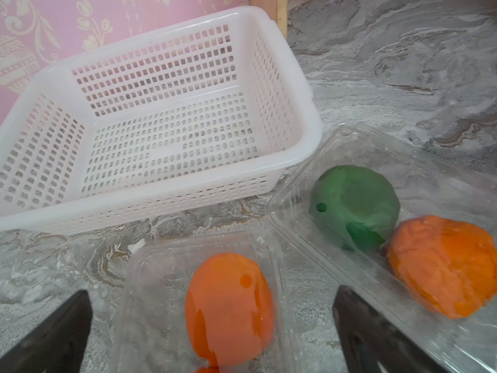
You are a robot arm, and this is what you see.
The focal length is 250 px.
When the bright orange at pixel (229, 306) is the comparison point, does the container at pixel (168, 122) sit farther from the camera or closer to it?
Farther
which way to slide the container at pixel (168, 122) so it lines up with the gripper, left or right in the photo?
Right
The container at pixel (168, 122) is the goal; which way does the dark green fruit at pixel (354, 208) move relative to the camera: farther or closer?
Farther
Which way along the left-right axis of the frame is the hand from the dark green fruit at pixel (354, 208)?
Left
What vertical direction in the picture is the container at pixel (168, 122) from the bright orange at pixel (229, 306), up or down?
Up
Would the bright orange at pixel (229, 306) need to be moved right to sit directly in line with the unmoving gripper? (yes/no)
No
